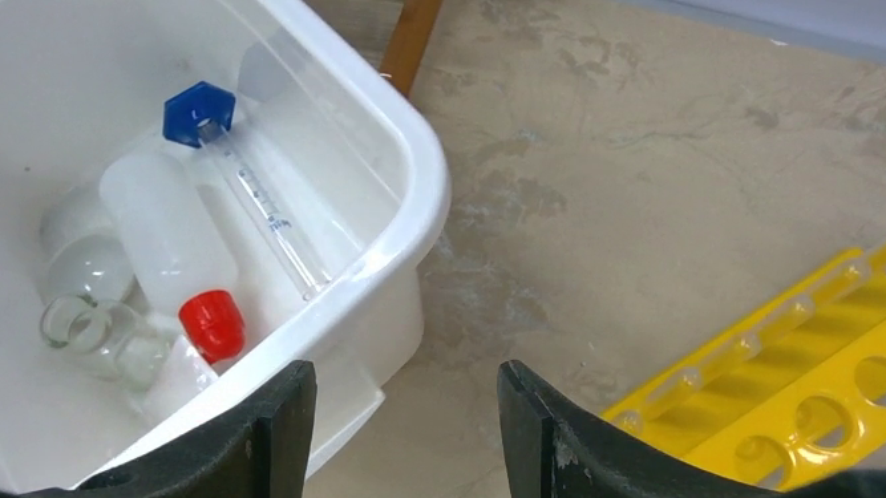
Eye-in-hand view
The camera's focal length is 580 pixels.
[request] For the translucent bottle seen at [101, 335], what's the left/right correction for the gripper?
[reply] It's 19.5 centimetres left.
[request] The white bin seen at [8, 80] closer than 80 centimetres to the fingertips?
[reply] Yes.
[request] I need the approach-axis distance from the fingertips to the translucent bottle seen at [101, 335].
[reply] The translucent bottle seen at [101, 335] is 13.3 centimetres ahead.
